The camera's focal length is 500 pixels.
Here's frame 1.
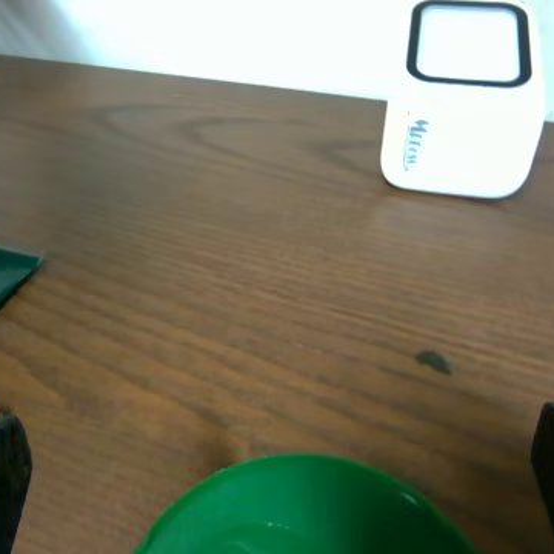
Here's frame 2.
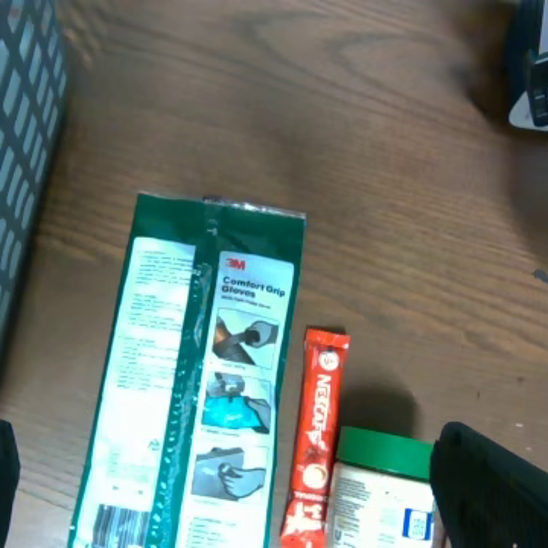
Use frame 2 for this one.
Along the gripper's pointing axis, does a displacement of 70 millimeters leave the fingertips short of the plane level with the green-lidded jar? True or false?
true
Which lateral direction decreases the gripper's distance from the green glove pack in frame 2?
left
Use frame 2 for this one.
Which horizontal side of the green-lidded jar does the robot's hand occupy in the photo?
left
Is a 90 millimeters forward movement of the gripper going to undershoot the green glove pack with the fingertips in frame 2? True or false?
true
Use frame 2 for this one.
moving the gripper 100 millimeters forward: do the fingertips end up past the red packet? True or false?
false
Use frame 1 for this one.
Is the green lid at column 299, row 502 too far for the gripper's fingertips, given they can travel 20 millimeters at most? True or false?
false
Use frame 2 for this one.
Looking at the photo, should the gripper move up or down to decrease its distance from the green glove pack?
down
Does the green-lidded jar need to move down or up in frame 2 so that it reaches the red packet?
up
